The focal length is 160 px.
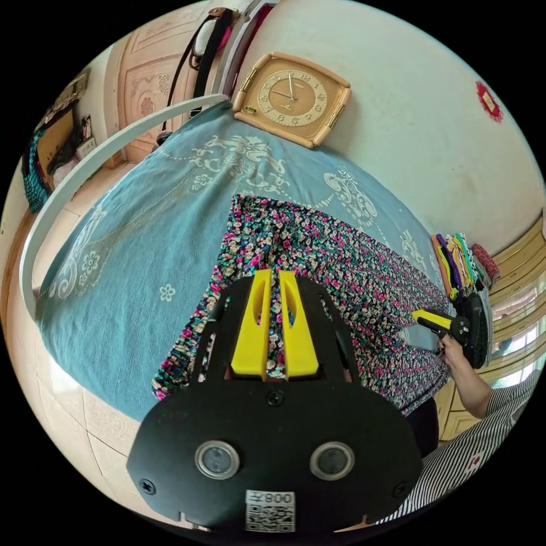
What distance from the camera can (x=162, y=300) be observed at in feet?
0.659

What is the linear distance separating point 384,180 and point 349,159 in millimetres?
252

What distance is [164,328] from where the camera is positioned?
0.618 ft

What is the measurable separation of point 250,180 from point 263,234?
190 millimetres

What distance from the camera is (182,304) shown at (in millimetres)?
211

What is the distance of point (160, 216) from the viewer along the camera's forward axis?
24.1cm

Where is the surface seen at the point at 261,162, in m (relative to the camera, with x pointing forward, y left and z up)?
(0.401, 0.044, 0.338)

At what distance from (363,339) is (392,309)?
0.570 feet

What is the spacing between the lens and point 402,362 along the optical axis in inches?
12.91

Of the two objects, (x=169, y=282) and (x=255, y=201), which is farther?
(x=255, y=201)

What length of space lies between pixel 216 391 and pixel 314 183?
54.8cm

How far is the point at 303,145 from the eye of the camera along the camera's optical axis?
541mm

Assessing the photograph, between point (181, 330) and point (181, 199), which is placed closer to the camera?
point (181, 330)

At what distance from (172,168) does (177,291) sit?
1.018ft

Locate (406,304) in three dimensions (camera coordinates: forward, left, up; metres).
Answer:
(0.421, -0.430, -0.090)

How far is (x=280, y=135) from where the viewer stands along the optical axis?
511 millimetres

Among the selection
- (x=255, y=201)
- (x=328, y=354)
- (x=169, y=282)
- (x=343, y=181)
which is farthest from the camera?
(x=343, y=181)

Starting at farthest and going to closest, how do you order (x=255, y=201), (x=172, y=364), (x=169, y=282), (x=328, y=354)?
1. (x=255, y=201)
2. (x=169, y=282)
3. (x=172, y=364)
4. (x=328, y=354)

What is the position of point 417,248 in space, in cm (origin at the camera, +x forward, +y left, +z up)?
(64.2, -74.3, 14.9)

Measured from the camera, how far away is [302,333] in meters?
0.076

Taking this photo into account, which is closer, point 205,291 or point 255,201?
point 205,291

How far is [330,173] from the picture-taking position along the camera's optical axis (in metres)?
0.530

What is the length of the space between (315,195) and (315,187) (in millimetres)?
44
